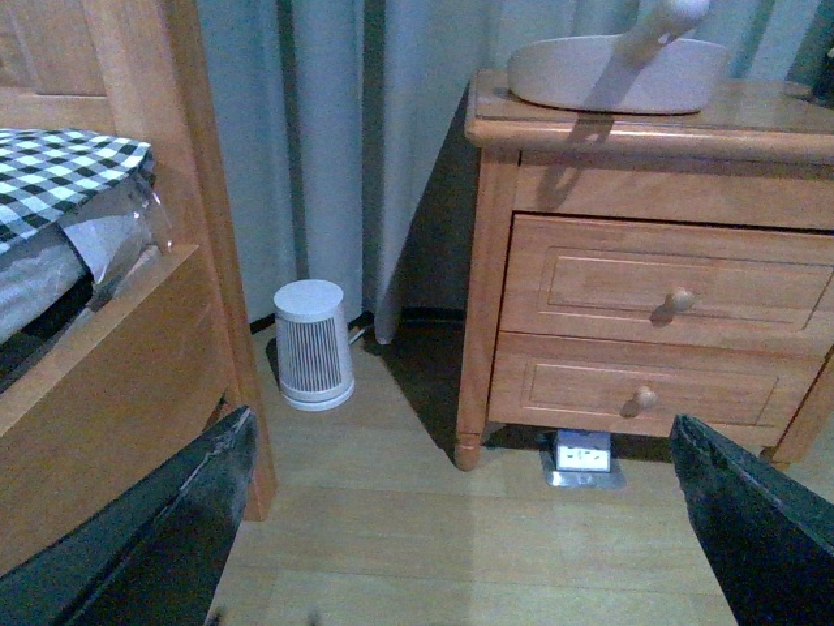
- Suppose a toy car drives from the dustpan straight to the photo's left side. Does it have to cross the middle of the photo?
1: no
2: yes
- 2
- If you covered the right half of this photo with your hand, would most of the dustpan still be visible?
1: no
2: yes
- 1
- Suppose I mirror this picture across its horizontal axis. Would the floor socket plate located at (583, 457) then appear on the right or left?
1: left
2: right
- 2
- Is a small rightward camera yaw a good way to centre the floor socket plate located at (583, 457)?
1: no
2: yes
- 2
